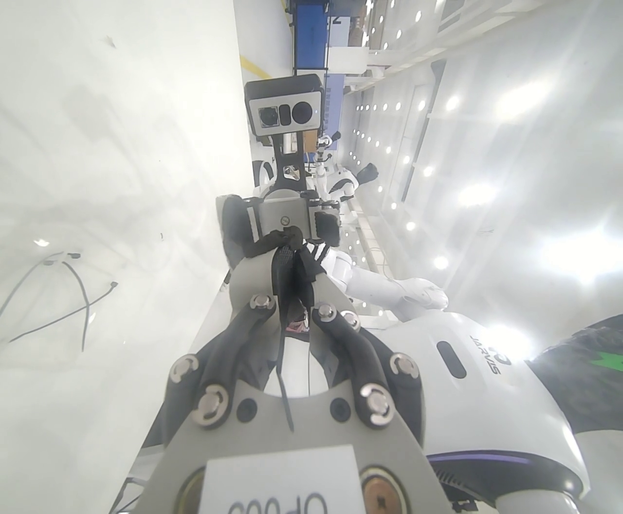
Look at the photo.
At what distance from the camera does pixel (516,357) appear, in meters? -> about 0.388 meters
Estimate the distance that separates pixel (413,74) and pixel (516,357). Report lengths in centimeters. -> about 698.4 centimeters
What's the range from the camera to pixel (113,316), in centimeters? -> about 23.5 centimeters
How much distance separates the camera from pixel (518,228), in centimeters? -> about 344.7 centimeters
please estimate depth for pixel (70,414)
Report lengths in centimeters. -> about 19.6 centimeters
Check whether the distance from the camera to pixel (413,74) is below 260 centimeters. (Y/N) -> N
